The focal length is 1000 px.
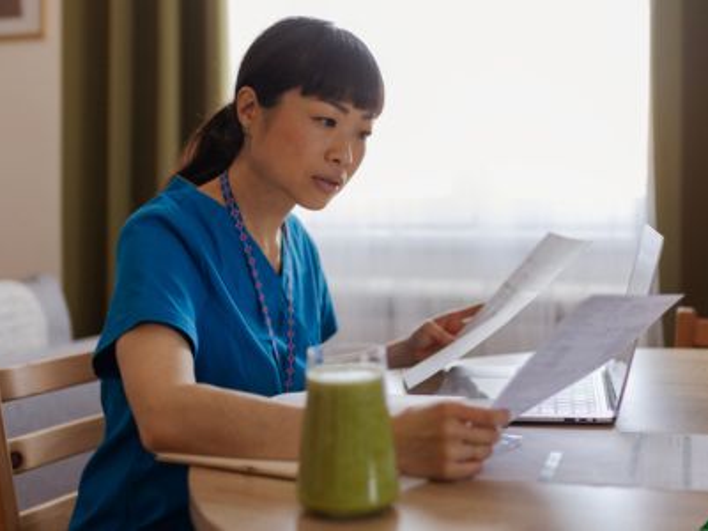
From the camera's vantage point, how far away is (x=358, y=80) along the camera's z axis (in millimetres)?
1235

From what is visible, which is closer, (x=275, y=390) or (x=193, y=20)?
(x=275, y=390)

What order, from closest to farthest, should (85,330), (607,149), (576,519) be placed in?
(576,519) < (607,149) < (85,330)

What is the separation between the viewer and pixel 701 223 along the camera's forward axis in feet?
8.57

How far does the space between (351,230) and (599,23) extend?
917 mm

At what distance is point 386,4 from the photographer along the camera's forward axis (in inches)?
114

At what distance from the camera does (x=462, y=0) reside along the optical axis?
283 cm

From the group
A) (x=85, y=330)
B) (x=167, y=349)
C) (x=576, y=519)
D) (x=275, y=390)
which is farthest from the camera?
(x=85, y=330)

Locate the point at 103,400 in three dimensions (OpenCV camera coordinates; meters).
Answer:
(-0.31, 0.17, 1.25)

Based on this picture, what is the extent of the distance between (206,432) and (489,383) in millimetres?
513

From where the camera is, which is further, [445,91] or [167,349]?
[445,91]

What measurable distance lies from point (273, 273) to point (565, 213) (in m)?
1.63

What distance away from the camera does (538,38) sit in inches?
108

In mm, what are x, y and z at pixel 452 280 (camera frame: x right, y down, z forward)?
(285, 44, 2888)

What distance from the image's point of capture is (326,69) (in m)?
1.23

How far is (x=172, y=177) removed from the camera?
1.37m

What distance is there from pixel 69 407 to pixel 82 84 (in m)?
1.48

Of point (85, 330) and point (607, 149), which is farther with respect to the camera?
point (85, 330)

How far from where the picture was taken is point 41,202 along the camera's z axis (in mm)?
3396

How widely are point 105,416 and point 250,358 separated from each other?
21 centimetres

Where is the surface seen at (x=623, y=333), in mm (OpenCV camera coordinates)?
(250, 63, 915)

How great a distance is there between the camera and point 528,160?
2781mm

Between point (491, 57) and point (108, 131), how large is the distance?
47.2 inches
